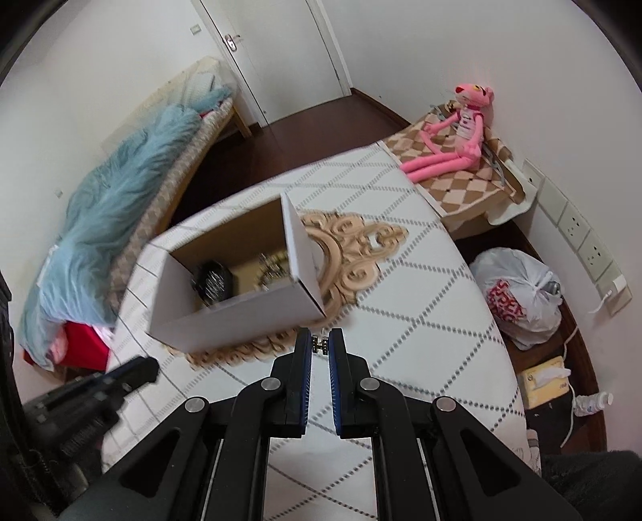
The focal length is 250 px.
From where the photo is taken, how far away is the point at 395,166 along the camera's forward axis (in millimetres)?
335

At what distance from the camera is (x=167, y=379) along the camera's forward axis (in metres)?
0.252

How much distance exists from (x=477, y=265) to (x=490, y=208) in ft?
0.520

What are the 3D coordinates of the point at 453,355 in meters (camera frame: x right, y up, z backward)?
(0.110, -0.068, -0.174)

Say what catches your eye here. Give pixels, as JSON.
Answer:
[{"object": "small metal earring", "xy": [320, 345]}]

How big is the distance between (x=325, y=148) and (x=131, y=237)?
118.9 centimetres

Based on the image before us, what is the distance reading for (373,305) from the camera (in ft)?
0.744

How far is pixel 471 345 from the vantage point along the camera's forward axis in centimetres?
17.3

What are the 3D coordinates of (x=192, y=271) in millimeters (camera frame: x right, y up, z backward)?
(-177, 1, -314)

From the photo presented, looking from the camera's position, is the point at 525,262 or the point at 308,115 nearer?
the point at 525,262

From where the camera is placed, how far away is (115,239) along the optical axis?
0.500 m

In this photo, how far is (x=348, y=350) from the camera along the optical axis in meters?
0.210

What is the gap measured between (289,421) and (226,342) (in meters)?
0.204

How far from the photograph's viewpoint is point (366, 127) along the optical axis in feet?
4.567

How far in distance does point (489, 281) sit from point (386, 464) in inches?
23.45

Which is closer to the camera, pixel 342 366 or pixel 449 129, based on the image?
pixel 342 366

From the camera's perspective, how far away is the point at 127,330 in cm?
33.8

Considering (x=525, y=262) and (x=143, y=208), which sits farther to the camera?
(x=143, y=208)
